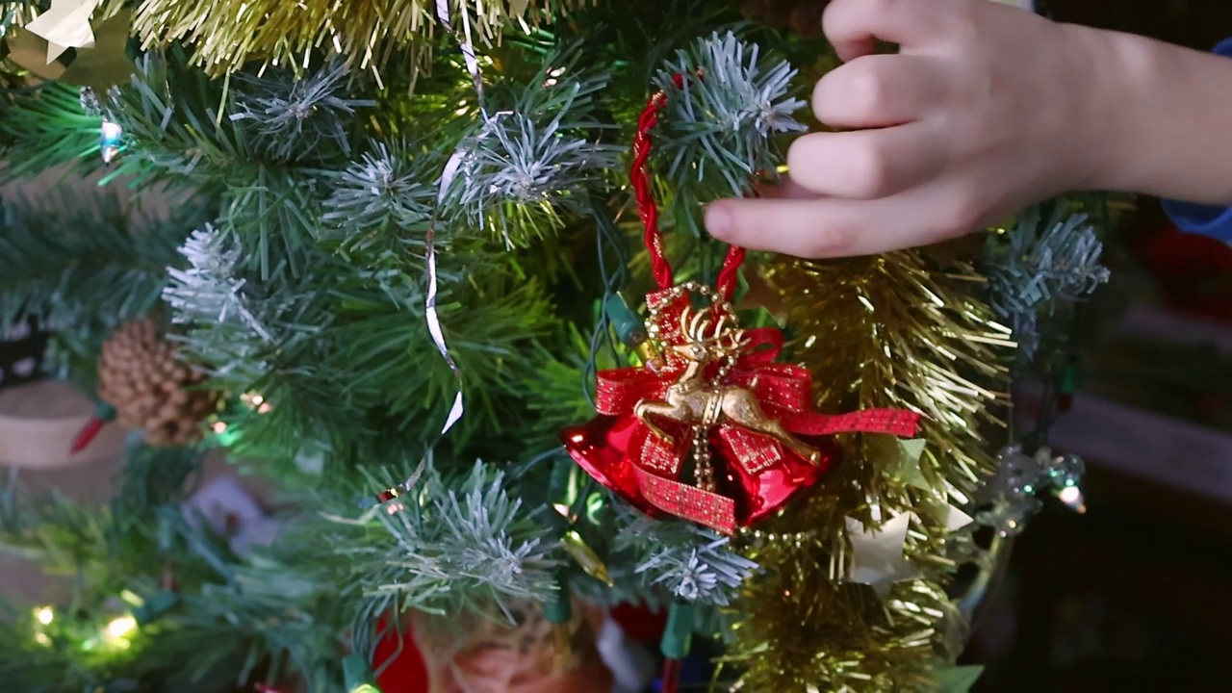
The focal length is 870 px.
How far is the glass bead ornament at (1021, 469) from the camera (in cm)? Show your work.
Endpoints: (1018, 445), (1018, 499)
Actual size ≈ 2.9 cm
Size in pixels = 499 − 445 = 54 px
Depth = focal length × actual size ÷ size in pixels = 870 × 2.9 ÷ 54 = 46.7 cm
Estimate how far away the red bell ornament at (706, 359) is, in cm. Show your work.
Endpoints: (651, 94), (916, 432)
Actual size ≈ 18.2 cm
Size in pixels = √((916 − 651)² + (432 − 94)²) = 429 px
Depth = focal length × actual size ÷ size in pixels = 870 × 18.2 ÷ 429 = 36.9 cm
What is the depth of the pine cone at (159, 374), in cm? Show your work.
Endpoints: (113, 332), (199, 438)
Actual size ≈ 9.6 cm
Size in pixels = √((199 − 113)² + (438 − 332)²) = 136 px
Depth = focal length × actual size ÷ size in pixels = 870 × 9.6 ÷ 136 = 61.4 cm
